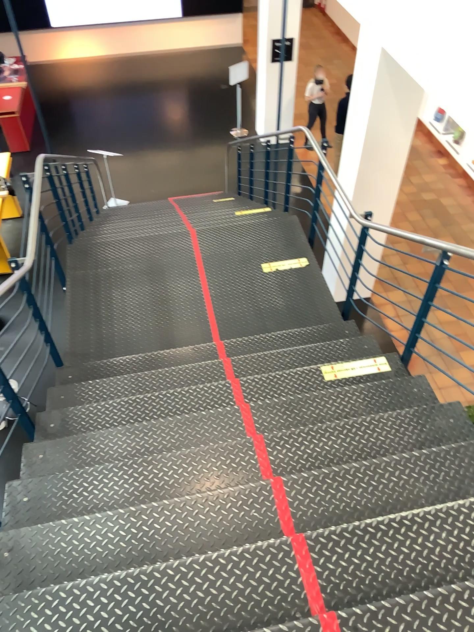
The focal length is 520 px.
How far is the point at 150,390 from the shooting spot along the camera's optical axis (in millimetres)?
3193

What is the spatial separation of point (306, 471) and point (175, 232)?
3211 millimetres

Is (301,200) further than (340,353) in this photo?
Yes

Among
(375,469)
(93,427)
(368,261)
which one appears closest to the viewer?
(375,469)

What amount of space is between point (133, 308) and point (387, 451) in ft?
8.18

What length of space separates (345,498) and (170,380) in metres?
1.52

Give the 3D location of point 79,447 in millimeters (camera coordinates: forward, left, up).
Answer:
(2604, 781, -684)

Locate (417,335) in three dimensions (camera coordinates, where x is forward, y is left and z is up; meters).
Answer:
(3.00, -1.04, -0.15)

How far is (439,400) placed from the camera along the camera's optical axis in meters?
2.72

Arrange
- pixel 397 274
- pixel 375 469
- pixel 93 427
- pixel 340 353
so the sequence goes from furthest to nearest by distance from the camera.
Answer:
pixel 340 353
pixel 397 274
pixel 93 427
pixel 375 469

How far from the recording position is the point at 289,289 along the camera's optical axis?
4.35 m

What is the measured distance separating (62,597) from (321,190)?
3.54 metres

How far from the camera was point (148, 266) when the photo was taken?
455 cm

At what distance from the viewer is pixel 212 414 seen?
2.78m

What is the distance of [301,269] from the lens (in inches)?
177

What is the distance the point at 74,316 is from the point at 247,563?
286 centimetres

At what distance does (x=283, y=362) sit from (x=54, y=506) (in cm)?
169

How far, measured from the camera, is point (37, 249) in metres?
3.51

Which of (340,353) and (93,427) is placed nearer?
(93,427)

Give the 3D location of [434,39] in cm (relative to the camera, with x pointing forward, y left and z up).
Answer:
(389, -147, 200)

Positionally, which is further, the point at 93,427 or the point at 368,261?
the point at 368,261

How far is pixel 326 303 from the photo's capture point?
13.7 feet

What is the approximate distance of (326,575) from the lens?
5.58ft
